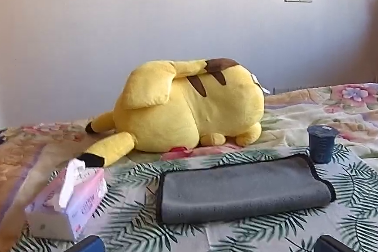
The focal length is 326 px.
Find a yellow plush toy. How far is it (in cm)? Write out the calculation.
Position in the image: (192, 112)
Edge pixels: (163, 60), (175, 148)
Span in pixels = sqrt((175 - 163)^2 + (148 - 60)^2) = 89 px
Physical span: about 21.3 cm
Distance from the camera = focal length * physical span / span in pixels = 326 * 21.3 / 89 = 78.0 cm
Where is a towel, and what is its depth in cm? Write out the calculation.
Position in the image: (244, 192)
Edge pixels: (157, 202), (324, 180)
Span in pixels = sqrt((324 - 157)^2 + (202 - 180)^2) = 168 px
Physical span: about 28.4 cm
Distance from the camera = focal length * physical span / span in pixels = 326 * 28.4 / 168 = 55.1 cm
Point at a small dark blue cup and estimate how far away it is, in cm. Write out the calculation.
Position in the image: (322, 144)
Edge pixels: (322, 125), (322, 164)
Span in pixels = 164 - 125 = 39 px
Physical span: about 7.9 cm
Distance from the camera = focal length * physical span / span in pixels = 326 * 7.9 / 39 = 66.0 cm
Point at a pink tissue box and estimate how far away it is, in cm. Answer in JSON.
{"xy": [69, 206], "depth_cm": 44.0}
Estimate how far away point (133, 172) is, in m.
0.648
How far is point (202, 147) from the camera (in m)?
0.793
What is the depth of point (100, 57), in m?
1.586
